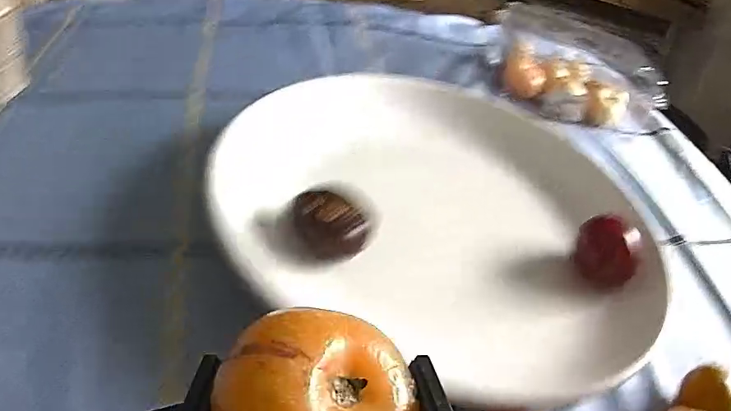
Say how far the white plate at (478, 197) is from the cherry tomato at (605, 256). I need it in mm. Approx. 92 mm
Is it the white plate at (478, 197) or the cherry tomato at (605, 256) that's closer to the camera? The cherry tomato
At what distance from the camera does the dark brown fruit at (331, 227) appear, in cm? Approx. 23.0 cm
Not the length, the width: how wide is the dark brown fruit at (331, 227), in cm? Approx. 3.8 cm
